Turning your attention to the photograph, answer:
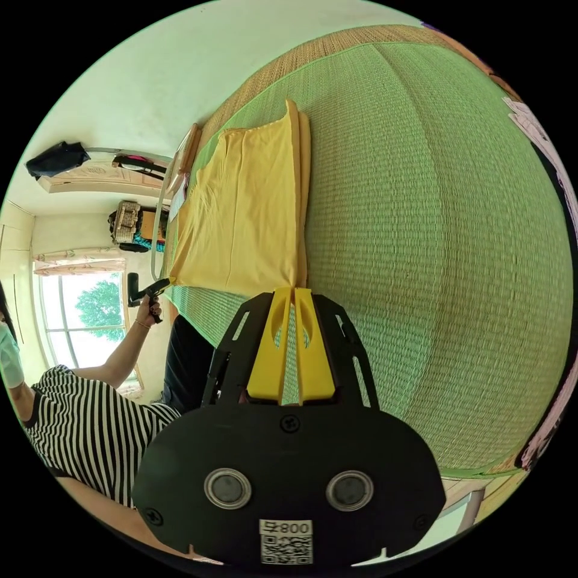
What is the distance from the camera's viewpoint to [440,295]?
163 mm

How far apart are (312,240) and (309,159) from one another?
0.17 m

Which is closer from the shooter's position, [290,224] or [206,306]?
[290,224]

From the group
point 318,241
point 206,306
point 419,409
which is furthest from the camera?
point 206,306

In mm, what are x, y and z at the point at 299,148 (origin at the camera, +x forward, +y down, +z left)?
(264, -293, -16)

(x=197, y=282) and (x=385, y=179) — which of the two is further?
(x=197, y=282)

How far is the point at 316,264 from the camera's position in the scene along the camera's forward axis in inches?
11.32

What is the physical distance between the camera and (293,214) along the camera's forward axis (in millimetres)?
287

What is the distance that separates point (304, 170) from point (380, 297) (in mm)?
266

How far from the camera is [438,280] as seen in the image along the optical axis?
16.5cm

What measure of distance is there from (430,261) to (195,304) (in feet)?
2.49

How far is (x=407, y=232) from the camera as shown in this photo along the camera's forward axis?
19.0 cm

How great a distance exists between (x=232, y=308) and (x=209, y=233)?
286mm

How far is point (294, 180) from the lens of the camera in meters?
0.28

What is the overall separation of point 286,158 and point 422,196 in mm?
280

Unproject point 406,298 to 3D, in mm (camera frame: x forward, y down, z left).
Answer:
(197, 5, -154)

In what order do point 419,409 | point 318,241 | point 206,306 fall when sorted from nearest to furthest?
1. point 419,409
2. point 318,241
3. point 206,306

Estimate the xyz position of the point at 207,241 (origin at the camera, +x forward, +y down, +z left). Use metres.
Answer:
(0.534, -0.186, 0.297)

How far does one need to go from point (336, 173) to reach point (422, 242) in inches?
7.39

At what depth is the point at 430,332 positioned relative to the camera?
0.559 ft

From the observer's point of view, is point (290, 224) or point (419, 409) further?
point (290, 224)

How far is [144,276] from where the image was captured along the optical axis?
9.764 ft

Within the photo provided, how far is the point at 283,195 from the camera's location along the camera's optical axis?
30.5 cm
